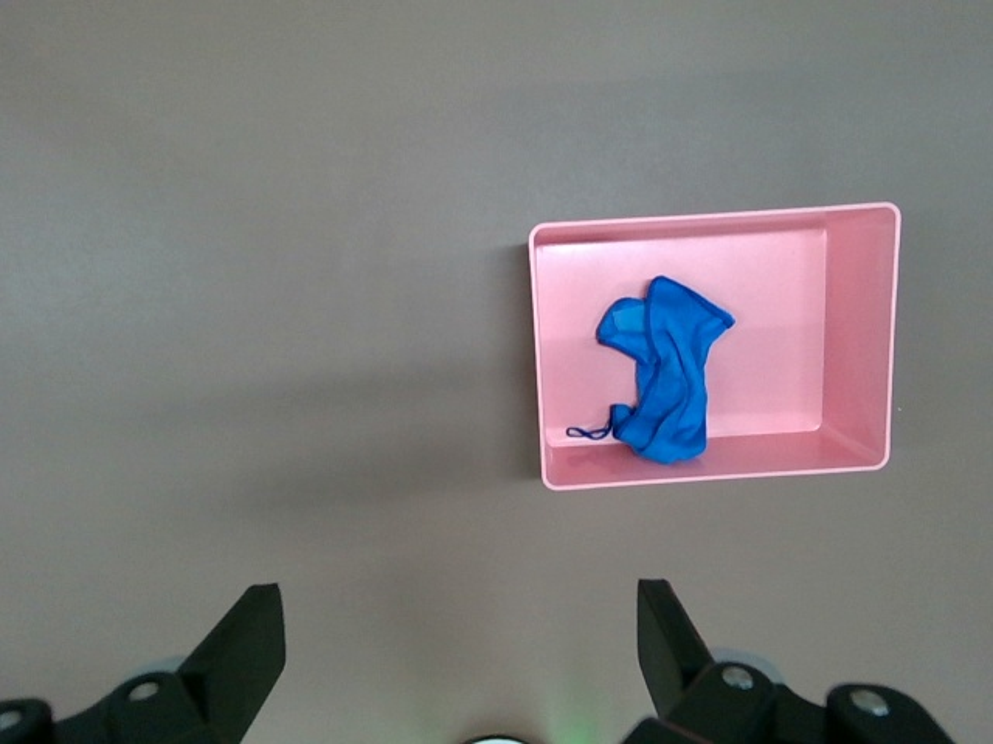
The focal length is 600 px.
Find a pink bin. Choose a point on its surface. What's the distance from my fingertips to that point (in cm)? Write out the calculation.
Where the fingertips would meet: pixel (460, 592), depth: about 16.4 cm
Pink bin: pixel (861, 341), depth: about 56.3 cm
Forward = object depth - fingertip depth = 56.3 - 16.4 = 39.9 cm
Right of the fingertips: about 35.2 cm
Down from the fingertips: about -9.1 cm
Distance = sqrt(forward^2 + right^2 + down^2) = sqrt(39.9^2 + 35.2^2 + (-9.1)^2) = 54.0 cm
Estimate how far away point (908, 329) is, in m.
0.624
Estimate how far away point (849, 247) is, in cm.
57.2
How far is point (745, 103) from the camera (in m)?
0.587
